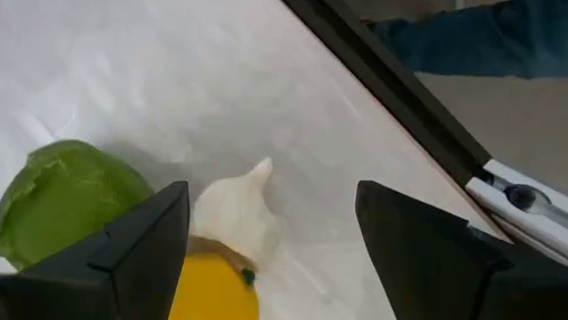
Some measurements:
1. Quick one: is the gripper right or left of the yellow fruit near <216, 306> in the frame?
Right
2. Is the green fruit near <75, 187> farther than 4.8 centimeters from the gripper's fingertips by straight-line distance? True or false?
True
3. Which direction in the image, down or up, should the yellow fruit near <216, 306> be moved toward the green fruit near <75, 187>?
Up
